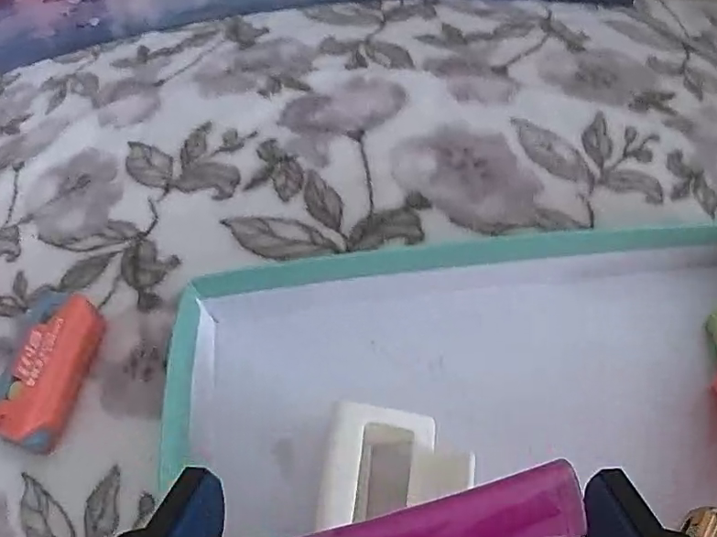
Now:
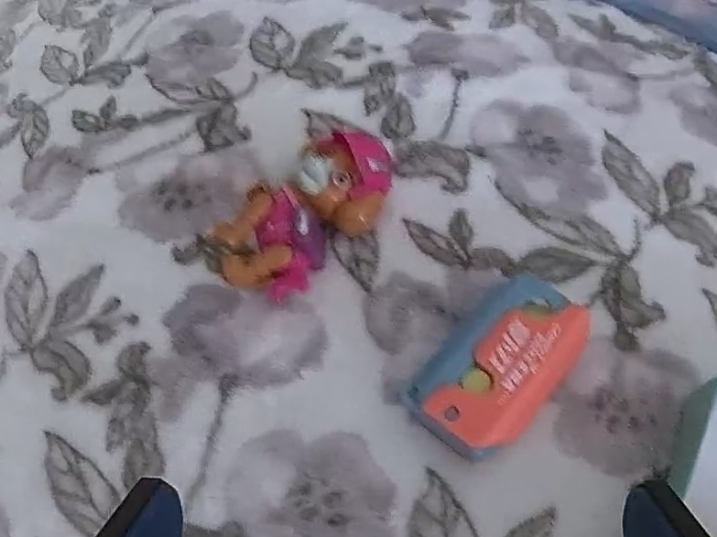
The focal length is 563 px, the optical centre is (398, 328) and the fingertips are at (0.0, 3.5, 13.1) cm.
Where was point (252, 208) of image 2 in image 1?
out of view
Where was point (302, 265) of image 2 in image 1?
out of view
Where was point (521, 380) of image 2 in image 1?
[38, 373]
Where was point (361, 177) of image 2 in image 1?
out of view
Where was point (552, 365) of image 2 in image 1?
[61, 351]
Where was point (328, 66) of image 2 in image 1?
out of view
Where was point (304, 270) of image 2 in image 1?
out of view
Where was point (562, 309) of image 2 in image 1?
[66, 305]
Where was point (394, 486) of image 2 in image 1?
[5, 495]
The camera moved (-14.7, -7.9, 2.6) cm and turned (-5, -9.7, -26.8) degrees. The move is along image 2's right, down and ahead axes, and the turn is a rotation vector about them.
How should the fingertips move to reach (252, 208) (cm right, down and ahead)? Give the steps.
Same point in image 1: out of view, so can't triangulate
Estimated depth ≈ 21.6 cm
Right of the camera ≈ -5.8 cm
Down from the camera ≈ -4.8 cm
From the fingertips = (right, down, depth) − fingertips = (-5.8, -4.8, 21.6) − (0.0, 3.5, 13.1) = (-5.8, -8.3, 8.5) cm
Is that point where the fingertips would close? no
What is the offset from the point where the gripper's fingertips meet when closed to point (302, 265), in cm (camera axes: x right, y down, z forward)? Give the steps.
Same point in image 1: out of view, so can't triangulate
Estimated depth ≈ 21.7 cm
Right of the camera = (x − centre x) × depth ÷ focal length = (302 − 398) × 21.7 ÷ 563 = -3.7 cm
Down from the camera = (y − centre y) × depth ÷ focal length = (265 − 328) × 21.7 ÷ 563 = -2.4 cm
From the fingertips = (right, down, depth) − fingertips = (-3.7, -2.4, 21.7) − (0.0, 3.5, 13.1) = (-3.7, -5.9, 8.6) cm
Is that point where the fingertips would close? no
